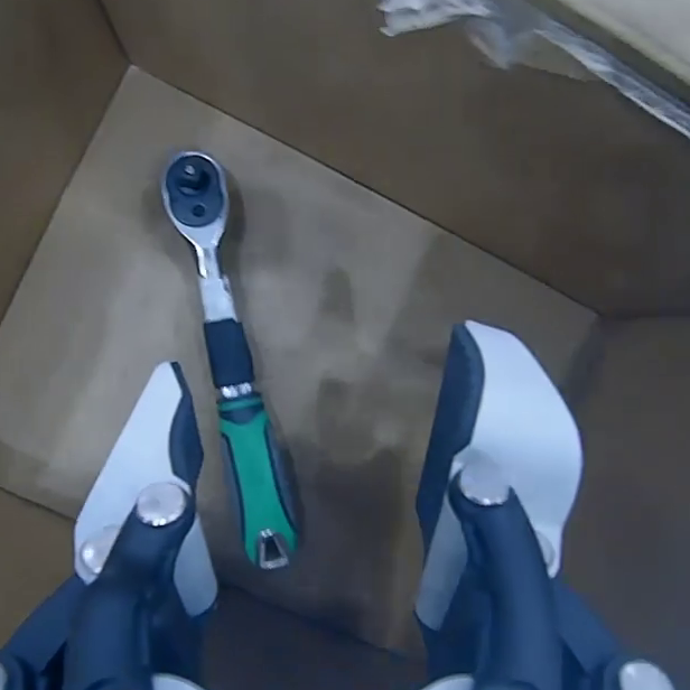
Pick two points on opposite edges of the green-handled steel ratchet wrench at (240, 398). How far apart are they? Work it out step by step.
Real size ~ 19.9 cm
Edges: (186, 153), (278, 567)
Size in the image = sqrt((278 - 186)**2 + (567 - 153)**2) = 424 px
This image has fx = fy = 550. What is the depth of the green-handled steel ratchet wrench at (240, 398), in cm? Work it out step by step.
Distance from the camera = focal length * real size / size in the image = 550 * 19.9 / 424 = 25.8 cm
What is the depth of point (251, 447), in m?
0.26
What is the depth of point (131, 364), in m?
0.27
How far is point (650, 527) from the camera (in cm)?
20.4
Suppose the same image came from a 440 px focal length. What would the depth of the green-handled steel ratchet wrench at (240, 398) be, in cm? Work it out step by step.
Distance from the camera = focal length * real size / size in the image = 440 * 19.9 / 424 = 20.7 cm
